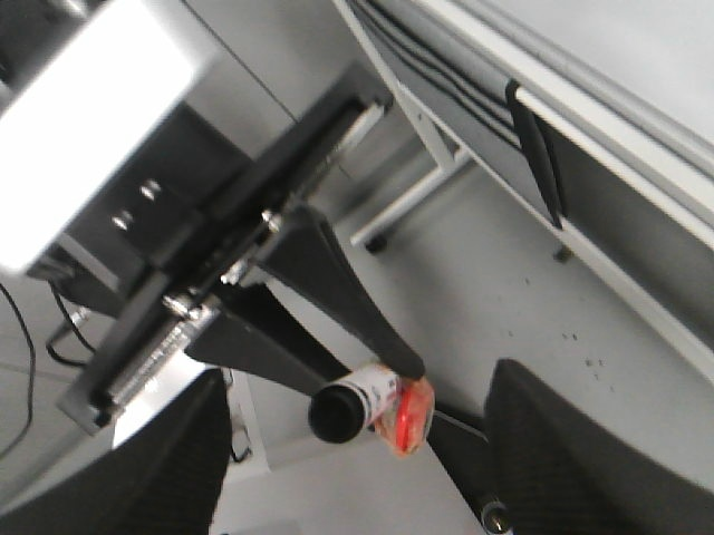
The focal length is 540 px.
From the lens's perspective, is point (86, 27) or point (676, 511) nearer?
point (676, 511)

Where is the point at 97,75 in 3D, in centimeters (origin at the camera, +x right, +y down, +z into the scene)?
(-5.3, -3.6, 11.1)

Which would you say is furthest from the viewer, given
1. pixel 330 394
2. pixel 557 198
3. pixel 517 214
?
pixel 517 214

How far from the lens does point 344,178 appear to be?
1.311 metres

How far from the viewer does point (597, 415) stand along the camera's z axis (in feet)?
3.258

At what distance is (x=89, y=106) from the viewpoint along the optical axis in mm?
114

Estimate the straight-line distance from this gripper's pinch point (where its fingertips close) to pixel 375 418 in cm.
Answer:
5.8

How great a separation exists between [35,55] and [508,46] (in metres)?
0.332

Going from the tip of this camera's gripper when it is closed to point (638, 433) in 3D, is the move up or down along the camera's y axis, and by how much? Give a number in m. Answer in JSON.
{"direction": "down", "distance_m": 0.274}

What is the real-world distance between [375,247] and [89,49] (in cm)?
122.8

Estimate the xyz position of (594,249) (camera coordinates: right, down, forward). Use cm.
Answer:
(28.0, -0.8, 66.2)

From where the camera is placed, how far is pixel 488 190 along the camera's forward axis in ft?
4.163

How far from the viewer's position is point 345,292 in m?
0.180

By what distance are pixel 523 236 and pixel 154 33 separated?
1145 millimetres

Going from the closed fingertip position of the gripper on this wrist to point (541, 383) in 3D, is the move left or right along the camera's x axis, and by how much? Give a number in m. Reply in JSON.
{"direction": "right", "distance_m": 0.032}

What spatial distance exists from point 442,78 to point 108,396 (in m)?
0.528

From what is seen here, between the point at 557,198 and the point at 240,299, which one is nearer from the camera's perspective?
the point at 240,299

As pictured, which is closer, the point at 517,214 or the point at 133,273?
the point at 133,273

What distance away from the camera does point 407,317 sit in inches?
49.08

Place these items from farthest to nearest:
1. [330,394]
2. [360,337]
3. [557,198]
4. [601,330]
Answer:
[601,330], [557,198], [360,337], [330,394]

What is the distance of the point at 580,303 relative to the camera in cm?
107.9

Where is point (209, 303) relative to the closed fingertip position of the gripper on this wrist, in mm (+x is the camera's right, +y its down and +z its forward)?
(-50, -16, 59)

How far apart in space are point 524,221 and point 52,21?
1.122 meters

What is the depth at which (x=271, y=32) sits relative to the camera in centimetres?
94.8

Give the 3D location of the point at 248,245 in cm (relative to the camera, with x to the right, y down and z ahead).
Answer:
(-3.7, -0.3, 17.9)

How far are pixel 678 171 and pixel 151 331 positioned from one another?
298mm

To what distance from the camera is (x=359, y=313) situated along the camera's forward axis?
0.181m
